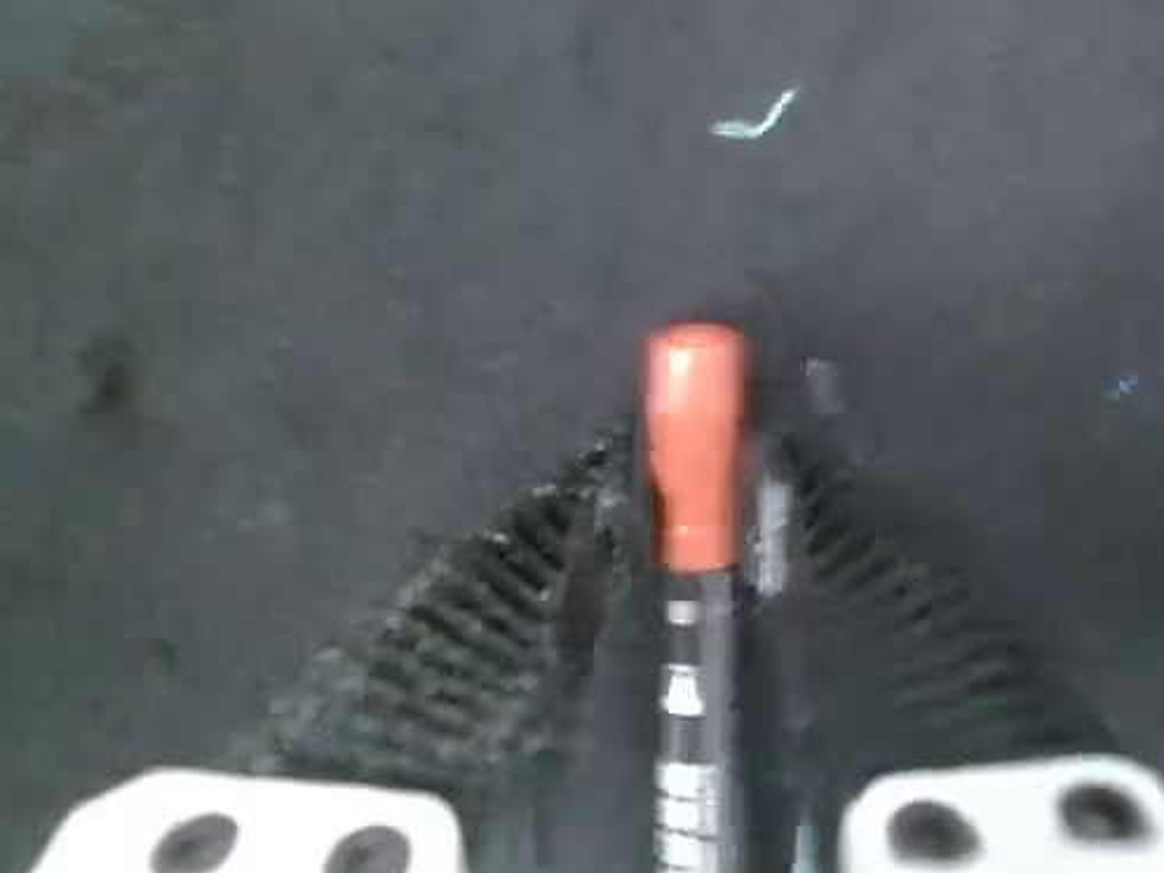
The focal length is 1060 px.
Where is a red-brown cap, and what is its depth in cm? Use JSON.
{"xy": [700, 360], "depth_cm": 11.7}
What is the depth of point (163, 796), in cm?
7.7
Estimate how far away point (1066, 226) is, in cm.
12.0
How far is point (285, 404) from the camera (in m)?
0.13
